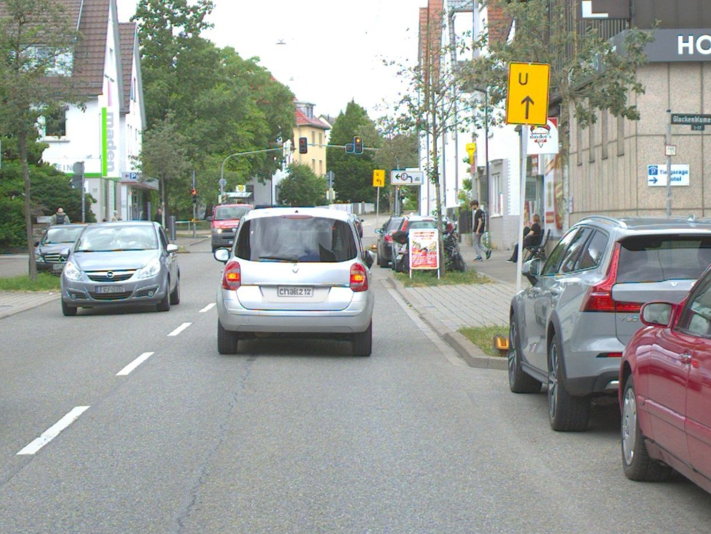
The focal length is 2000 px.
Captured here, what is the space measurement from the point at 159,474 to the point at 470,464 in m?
1.93

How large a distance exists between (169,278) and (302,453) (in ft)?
62.4

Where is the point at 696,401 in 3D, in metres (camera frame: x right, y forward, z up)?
(1.67, 9.77, -0.65)

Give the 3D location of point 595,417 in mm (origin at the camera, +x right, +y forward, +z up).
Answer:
(1631, 13573, -1015)

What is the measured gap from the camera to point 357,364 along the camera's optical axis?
67.8 ft

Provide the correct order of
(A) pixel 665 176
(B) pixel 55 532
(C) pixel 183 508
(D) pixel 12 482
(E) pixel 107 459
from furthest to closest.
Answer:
(A) pixel 665 176 > (E) pixel 107 459 > (D) pixel 12 482 > (C) pixel 183 508 > (B) pixel 55 532

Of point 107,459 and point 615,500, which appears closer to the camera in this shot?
point 615,500

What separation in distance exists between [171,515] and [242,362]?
35.1ft

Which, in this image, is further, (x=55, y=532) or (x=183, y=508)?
(x=183, y=508)

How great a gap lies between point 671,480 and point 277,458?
8.94 ft

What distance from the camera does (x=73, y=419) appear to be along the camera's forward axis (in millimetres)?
15188

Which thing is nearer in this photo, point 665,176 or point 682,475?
point 682,475

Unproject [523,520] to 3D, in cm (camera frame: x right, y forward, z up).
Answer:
(85, 1008, -127)

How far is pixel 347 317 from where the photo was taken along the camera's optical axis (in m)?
20.3

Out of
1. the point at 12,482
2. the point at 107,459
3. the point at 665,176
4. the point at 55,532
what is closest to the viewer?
the point at 55,532

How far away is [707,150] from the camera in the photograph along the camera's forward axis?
38.5 m

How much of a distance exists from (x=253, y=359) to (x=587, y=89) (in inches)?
190

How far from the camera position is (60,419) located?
15.2 m

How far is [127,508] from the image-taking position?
10.4m

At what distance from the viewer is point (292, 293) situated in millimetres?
20319

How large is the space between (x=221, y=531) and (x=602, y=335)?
4.18 m

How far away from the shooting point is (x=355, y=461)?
12.6 m

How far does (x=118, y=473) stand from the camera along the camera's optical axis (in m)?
11.9
